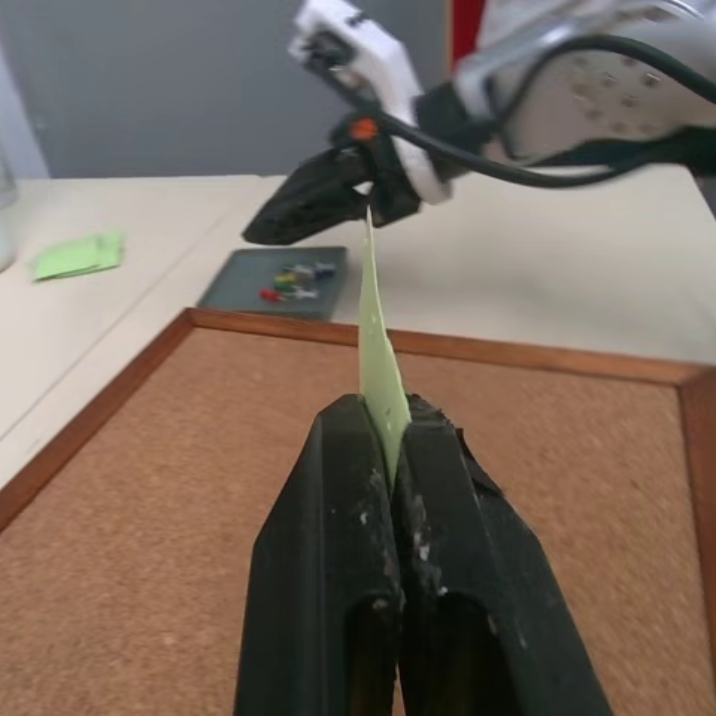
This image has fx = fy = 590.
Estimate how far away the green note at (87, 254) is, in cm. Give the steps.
Actual size ≈ 7.4 cm
Endpoints: (35, 266), (121, 247)
Size in pixels = √((121 − 35)² + (266 − 247)²) = 88 px
Depth = focal length × actual size / size in pixels = 590 × 7.4 / 88 = 49.6 cm
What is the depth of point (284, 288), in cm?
40.5
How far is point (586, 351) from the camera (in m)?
0.30
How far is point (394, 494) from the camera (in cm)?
7.0
